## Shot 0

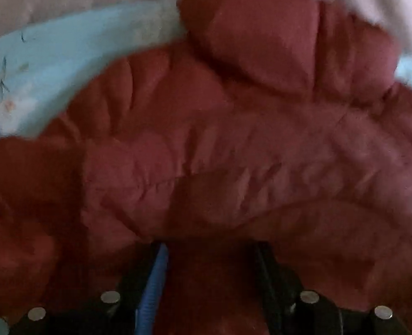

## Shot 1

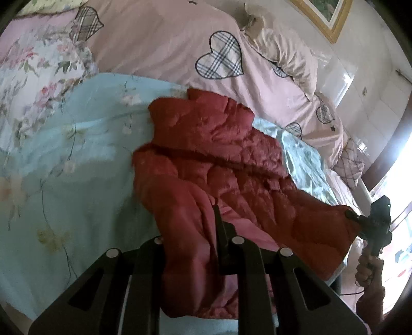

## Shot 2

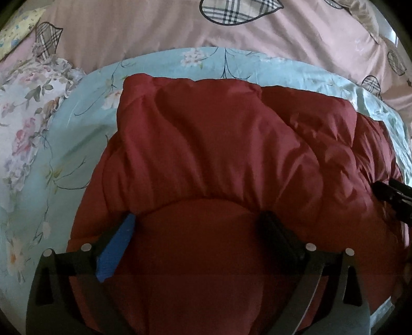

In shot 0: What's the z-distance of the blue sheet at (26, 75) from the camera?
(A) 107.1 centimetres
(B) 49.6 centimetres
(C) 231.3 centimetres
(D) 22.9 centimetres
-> D
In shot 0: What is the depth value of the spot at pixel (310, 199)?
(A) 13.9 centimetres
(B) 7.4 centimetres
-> A
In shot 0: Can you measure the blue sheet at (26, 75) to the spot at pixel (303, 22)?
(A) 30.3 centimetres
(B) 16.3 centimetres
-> A
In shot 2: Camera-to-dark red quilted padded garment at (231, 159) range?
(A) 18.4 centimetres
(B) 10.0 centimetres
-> B
